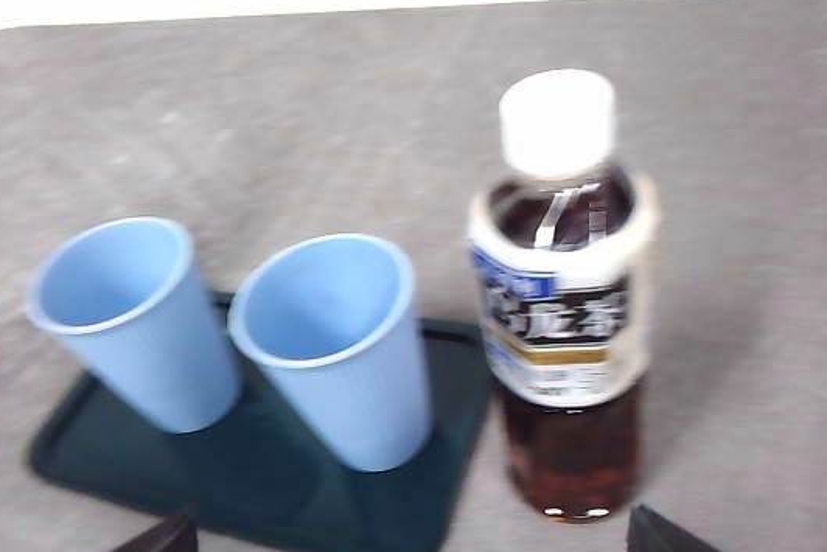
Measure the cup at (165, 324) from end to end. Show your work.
Actual size ≈ 12.3 cm
Endpoints: (68, 241), (240, 388)
Apparent size = √((240 − 68)² + (388 − 241)²) = 226 px
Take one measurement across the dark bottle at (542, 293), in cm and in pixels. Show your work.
Actual size ≈ 5.5 cm
Endpoints: (483, 290), (647, 301)
Apparent size = √((647 − 483)² + (301 − 290)²) = 164 px
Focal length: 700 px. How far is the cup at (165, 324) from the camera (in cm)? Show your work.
Depth = focal length × actual size ÷ apparent size = 700 × 12.3 ÷ 226 = 38.1 cm
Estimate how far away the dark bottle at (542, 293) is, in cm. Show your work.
Depth = focal length × actual size ÷ apparent size = 700 × 5.5 ÷ 164 = 23.5 cm
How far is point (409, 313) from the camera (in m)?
0.31
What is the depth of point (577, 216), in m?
0.21
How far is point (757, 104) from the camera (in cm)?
51.8
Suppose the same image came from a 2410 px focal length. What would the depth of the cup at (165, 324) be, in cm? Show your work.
Depth = focal length × actual size ÷ apparent size = 2410 × 12.3 ÷ 226 = 131.2 cm
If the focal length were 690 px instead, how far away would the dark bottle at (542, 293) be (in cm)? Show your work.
Depth = focal length × actual size ÷ apparent size = 690 × 5.5 ÷ 164 = 23.1 cm
